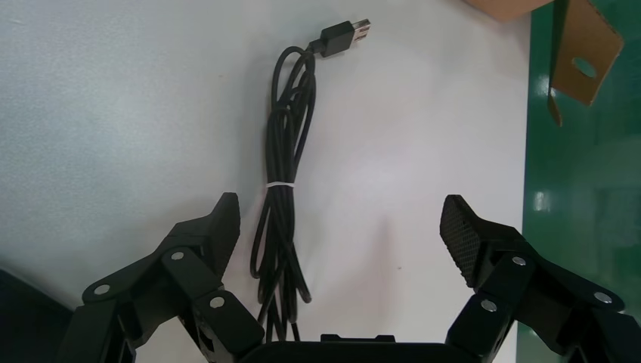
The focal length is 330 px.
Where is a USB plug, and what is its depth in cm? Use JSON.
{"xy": [347, 35], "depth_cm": 18.0}
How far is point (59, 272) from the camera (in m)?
0.147
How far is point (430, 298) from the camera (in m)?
0.224
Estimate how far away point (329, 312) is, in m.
0.194
